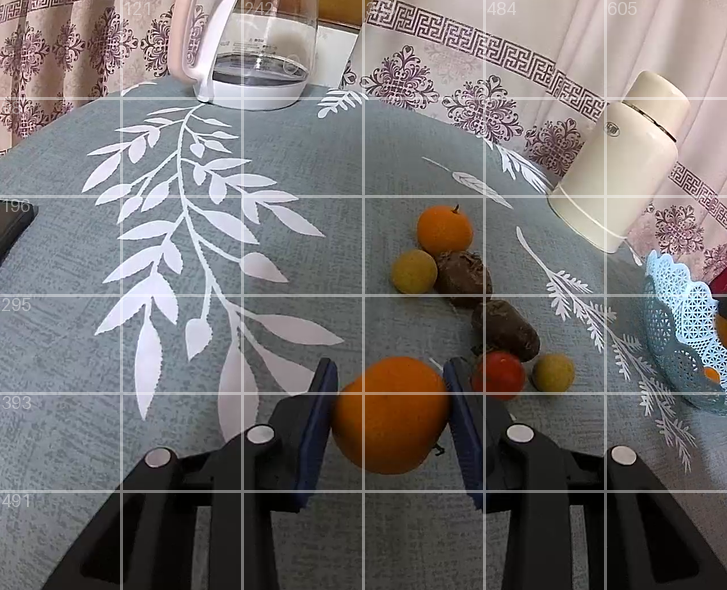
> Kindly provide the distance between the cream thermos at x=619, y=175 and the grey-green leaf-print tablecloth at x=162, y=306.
approx. 46.6 centimeters
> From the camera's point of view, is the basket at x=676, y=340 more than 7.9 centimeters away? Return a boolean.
true
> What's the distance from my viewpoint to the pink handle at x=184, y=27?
approx. 23.8 centimeters
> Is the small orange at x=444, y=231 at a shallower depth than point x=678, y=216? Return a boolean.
true
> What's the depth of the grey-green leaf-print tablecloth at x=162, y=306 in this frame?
approx. 14.9 centimeters
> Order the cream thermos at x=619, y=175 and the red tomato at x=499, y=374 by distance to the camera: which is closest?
the red tomato
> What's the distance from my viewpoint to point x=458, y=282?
approx. 20.8 centimeters
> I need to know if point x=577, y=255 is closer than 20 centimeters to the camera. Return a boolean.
false
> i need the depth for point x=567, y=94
approx. 49.5 centimeters
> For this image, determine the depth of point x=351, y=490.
approx. 12.1 centimeters
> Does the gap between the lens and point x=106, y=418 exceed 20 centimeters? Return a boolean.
false
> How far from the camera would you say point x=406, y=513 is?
approx. 11.8 centimeters
